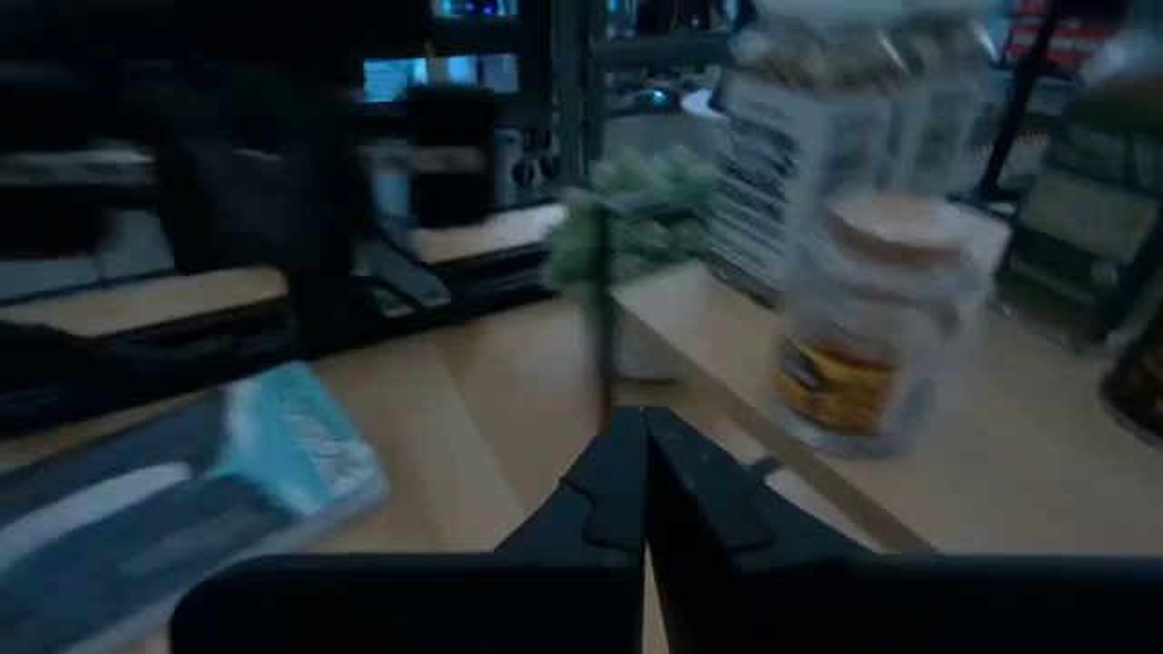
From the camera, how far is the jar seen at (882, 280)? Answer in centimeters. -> 13.6 cm
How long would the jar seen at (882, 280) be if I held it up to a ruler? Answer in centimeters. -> 6.9 cm
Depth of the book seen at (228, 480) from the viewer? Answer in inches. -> 12.6 in
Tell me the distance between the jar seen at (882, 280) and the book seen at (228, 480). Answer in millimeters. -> 336 mm
